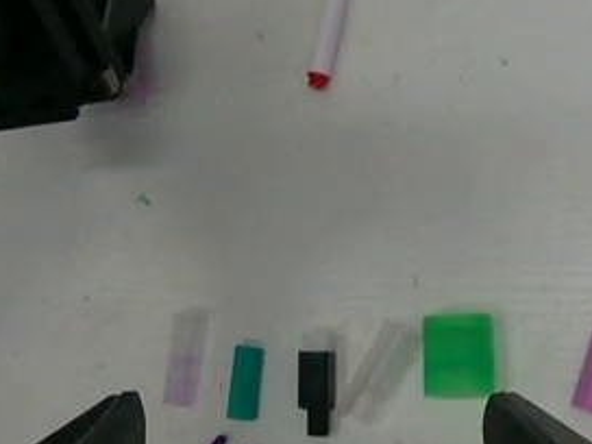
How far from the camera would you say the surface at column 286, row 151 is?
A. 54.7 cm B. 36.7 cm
B
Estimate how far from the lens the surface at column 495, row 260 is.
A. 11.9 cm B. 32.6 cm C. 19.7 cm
B
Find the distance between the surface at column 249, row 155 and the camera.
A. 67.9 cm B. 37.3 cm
B
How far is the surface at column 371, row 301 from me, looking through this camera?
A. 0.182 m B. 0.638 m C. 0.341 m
C
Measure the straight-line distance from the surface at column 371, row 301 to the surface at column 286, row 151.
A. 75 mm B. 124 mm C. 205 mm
A
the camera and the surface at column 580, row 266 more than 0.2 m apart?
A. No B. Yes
B
